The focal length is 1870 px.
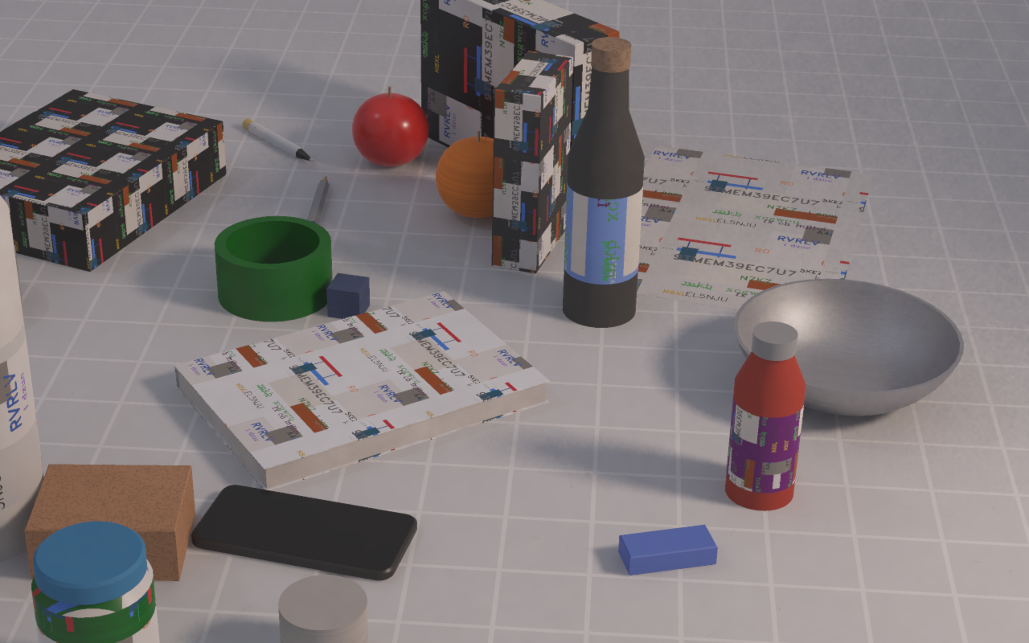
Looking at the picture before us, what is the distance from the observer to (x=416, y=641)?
1162 mm

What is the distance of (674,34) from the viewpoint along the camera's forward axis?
207.2 cm

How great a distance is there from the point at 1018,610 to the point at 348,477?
18.19 inches

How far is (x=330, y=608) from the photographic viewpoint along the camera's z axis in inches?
44.12

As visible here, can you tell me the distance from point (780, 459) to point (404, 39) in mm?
923

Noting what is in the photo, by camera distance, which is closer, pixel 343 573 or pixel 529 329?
pixel 343 573

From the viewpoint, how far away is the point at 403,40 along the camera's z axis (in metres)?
2.04

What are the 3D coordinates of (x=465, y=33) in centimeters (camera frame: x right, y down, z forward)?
(-4.6, -26.6, 172.3)

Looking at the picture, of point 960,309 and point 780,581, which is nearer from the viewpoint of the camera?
point 780,581

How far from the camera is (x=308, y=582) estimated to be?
1142 millimetres

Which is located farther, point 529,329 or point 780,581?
point 529,329

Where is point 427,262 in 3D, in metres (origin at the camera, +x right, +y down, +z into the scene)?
(-0.075, -0.050, 1.596)

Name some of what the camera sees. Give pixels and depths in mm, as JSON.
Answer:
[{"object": "box", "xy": [101, 174], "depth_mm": 1609}, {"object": "bottle", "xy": [604, 198], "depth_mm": 1447}]

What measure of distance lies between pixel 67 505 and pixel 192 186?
21.08 inches

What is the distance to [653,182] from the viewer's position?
1.74m

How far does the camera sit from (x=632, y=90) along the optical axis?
6.341 ft

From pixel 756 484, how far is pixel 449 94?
0.63 meters

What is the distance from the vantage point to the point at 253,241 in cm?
155.6
